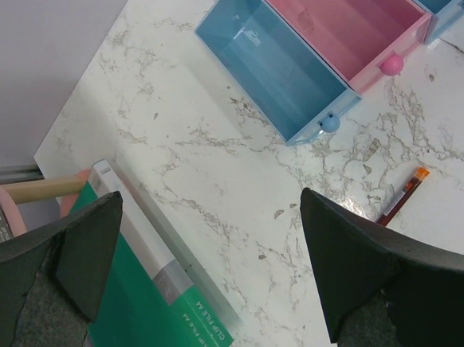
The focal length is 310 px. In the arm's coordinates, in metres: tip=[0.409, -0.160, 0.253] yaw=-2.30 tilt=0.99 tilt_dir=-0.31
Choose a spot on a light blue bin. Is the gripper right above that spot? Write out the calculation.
Light blue bin: pixel (298, 92)
Going straight down, the gripper lands at: (324, 171)
Error right in the image ≈ -0.026 m
Error up in the image ≈ 0.089 m
Image right, in the arm's axes = (cos(yaw), sin(yaw)) = (cos(-2.30), sin(-2.30)) = (-0.666, -0.746)
Image up, in the arm's axes = (-sin(yaw), cos(yaw)) = (0.746, -0.666)
Move = error right × image right + error up × image up = -0.026 × (-0.666, -0.746) + 0.089 × (0.746, -0.666) = (0.084, -0.040) m
New position = tip + move = (0.409, -0.160) + (0.084, -0.040) = (0.493, -0.200) m
Length of the move = √(0.084² + (-0.040)²) = 0.093 m
Lined up (within 0.02 m)? 0.093 ≥ 0.02, so no
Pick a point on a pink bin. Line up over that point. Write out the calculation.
Pink bin: pixel (362, 25)
Going straight down, the gripper lands at: (324, 171)
Error right in the image ≈ 0.041 m
Error up in the image ≈ 0.152 m
Image right, in the arm's axes = (cos(yaw), sin(yaw)) = (cos(-2.30), sin(-2.30)) = (-0.666, -0.746)
Image up, in the arm's axes = (-sin(yaw), cos(yaw)) = (0.746, -0.666)
Move = error right × image right + error up × image up = 0.041 × (-0.666, -0.746) + 0.152 × (0.746, -0.666) = (0.086, -0.132) m
New position = tip + move = (0.409, -0.160) + (0.086, -0.132) = (0.495, -0.292) m
Length of the move = √(0.086² + (-0.132)²) = 0.158 m
Lined up before the move (within 0.02 m)? 0.158 ≥ 0.02, so no
